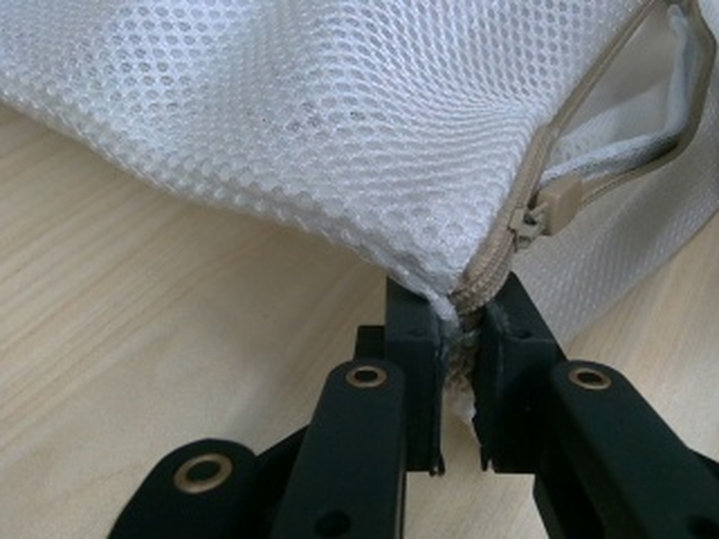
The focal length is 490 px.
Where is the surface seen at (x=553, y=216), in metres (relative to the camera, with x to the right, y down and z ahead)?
(0.036, -0.010, 0.087)

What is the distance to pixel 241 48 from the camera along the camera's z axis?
12.4 centimetres

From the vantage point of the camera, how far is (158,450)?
13.5 centimetres

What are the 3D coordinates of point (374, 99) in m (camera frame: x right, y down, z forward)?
(0.003, -0.035, 0.100)

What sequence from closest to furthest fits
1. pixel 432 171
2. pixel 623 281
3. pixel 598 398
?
pixel 598 398, pixel 432 171, pixel 623 281

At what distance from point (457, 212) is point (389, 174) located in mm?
15

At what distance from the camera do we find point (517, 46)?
0.120 m

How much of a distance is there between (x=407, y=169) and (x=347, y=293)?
7.8 centimetres

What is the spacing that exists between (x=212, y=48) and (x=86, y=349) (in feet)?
0.303

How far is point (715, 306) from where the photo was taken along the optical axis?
0.534 feet

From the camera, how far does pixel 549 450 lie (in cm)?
6.8

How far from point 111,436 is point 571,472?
121 millimetres

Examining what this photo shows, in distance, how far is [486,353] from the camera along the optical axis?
8.2cm

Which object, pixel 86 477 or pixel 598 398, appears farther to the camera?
pixel 86 477

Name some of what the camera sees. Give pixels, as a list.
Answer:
- white mesh bag [299, 124]

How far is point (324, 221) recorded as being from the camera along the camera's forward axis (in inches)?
3.54

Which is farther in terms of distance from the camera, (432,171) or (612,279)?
(612,279)

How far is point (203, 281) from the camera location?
162mm
